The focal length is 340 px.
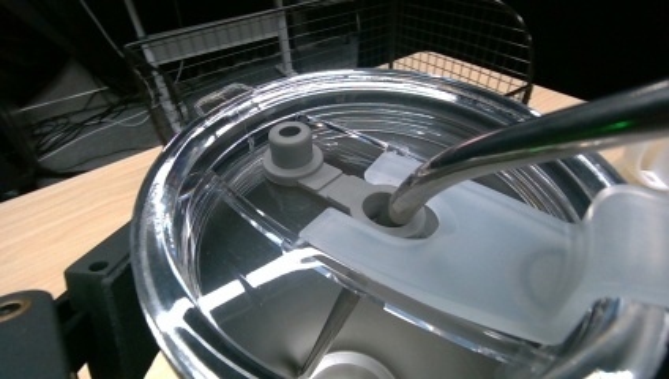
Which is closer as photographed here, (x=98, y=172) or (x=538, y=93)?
(x=98, y=172)

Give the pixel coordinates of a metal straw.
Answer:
(535, 135)

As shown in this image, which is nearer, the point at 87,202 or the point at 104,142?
the point at 87,202

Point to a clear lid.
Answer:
[237, 237]

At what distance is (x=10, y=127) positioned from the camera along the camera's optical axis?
1.297 m

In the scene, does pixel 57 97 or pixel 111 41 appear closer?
pixel 111 41

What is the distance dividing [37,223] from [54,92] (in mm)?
2017

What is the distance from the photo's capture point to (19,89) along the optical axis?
5.813 feet

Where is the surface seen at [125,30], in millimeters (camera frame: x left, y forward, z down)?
(1050, 1706, -799)

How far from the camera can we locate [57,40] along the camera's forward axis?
1.682m

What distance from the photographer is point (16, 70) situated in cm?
172.4

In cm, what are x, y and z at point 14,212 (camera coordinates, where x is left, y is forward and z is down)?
(36.0, 38.3, 2.5)

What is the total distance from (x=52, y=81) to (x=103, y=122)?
34.2 cm

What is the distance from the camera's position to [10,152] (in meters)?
1.274

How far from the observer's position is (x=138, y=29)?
1.641m

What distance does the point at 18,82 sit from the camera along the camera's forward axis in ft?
5.760

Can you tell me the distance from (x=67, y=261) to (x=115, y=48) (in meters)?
1.826

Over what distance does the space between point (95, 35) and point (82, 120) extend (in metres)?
0.470

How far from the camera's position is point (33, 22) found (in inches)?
63.40
